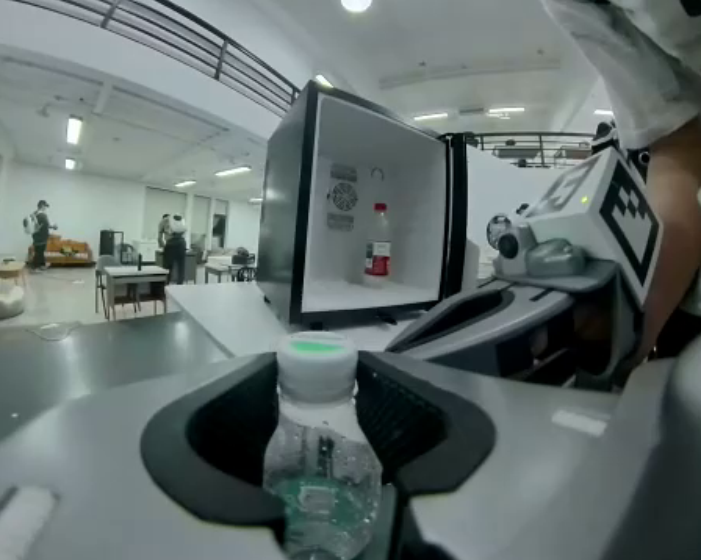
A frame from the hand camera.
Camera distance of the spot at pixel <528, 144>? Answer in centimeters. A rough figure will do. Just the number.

515

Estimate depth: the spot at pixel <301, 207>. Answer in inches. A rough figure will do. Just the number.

16

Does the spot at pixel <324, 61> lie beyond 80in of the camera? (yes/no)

Yes.

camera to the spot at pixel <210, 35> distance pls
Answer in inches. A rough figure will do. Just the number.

78

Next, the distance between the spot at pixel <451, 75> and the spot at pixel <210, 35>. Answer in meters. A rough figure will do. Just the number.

6.45

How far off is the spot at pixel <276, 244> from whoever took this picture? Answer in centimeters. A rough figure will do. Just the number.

51

